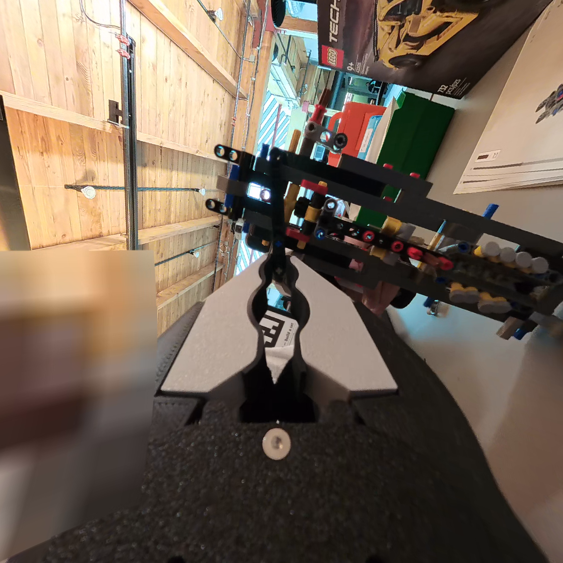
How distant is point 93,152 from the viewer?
8.195 ft

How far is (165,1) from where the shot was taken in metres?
2.760

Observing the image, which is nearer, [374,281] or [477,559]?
[477,559]

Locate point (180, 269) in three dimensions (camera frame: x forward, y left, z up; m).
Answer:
(4.710, 2.008, 0.231)

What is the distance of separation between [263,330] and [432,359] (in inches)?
26.73

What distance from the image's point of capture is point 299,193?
5.54 inches

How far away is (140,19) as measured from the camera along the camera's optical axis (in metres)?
2.570

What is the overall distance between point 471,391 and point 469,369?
18 millimetres

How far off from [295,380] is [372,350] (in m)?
0.027

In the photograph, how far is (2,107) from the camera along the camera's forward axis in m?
1.033

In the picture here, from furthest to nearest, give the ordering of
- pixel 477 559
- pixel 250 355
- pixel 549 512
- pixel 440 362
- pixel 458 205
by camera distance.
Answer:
pixel 458 205
pixel 440 362
pixel 549 512
pixel 250 355
pixel 477 559

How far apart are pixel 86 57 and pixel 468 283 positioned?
3496mm

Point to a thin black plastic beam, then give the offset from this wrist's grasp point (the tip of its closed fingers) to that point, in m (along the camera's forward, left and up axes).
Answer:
(277, 213), offset (-0.017, 0.002, 0.024)

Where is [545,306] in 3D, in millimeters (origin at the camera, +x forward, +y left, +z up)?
(131, -147, -14)

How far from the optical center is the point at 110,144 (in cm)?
265.4

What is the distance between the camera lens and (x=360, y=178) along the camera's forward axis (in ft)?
0.427

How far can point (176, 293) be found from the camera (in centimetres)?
437.1

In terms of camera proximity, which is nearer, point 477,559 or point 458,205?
point 477,559
